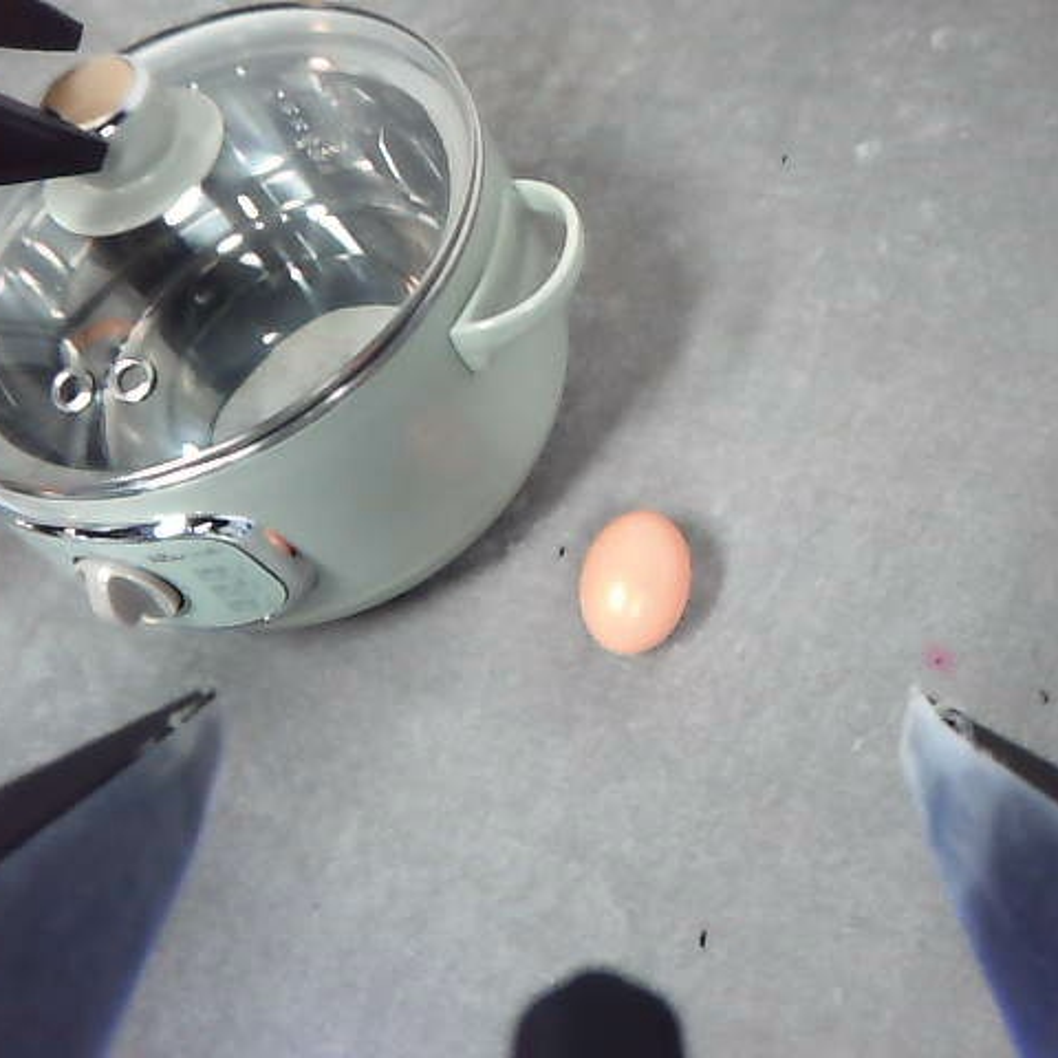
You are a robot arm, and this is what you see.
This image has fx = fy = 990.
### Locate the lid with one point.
(195, 241)

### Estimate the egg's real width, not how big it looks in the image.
4.4 cm

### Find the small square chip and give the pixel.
no small square chip in this image

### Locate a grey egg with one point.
grey egg not visible

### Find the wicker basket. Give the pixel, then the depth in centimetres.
not in this picture

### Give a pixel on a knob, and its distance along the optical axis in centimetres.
(128, 137), 33.2 cm

